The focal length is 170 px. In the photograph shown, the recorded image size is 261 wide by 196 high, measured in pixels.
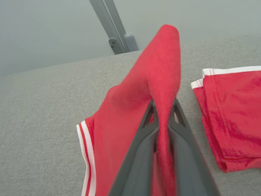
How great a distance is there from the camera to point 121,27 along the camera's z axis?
632mm

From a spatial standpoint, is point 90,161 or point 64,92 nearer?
point 90,161

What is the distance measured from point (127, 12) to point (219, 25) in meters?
0.340

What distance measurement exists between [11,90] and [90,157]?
0.997ft

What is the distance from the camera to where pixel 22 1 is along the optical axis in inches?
22.80

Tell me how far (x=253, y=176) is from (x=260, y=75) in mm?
139

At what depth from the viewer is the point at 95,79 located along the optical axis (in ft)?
1.190

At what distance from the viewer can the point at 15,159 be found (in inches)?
11.87

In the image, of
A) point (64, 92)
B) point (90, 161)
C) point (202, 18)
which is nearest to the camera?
point (90, 161)

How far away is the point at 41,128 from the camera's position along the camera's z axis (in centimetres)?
32.2

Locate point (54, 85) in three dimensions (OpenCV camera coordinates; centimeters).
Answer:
(-16.6, -2.8, 39.0)

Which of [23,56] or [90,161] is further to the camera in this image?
[23,56]

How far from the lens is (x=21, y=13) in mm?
618

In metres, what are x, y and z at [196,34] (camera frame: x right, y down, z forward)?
(0.258, -0.249, 0.610)

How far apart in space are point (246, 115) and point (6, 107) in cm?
45.2

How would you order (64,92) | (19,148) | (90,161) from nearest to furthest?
1. (90,161)
2. (19,148)
3. (64,92)

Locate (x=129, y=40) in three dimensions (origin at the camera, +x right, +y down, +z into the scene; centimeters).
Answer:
(-0.6, -23.5, 67.9)

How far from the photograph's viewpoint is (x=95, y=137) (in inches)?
9.85

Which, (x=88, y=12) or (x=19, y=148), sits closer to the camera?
(x=19, y=148)

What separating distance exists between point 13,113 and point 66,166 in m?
0.188

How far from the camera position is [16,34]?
2.300 ft

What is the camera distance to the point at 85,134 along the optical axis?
0.269 metres

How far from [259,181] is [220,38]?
0.297 m
